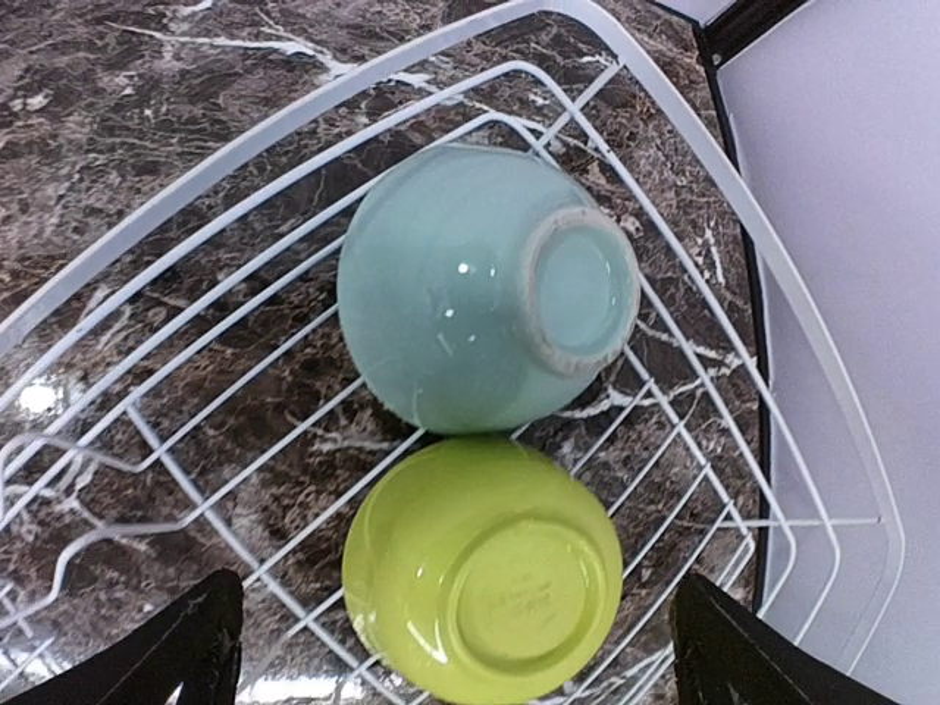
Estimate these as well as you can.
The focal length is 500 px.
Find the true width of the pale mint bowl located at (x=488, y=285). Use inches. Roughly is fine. Something like 4 inches.
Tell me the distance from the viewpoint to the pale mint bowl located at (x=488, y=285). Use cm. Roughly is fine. The camera is 14 centimeters from the pale mint bowl located at (x=488, y=285).
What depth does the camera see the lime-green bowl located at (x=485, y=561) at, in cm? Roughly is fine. 15 centimeters.
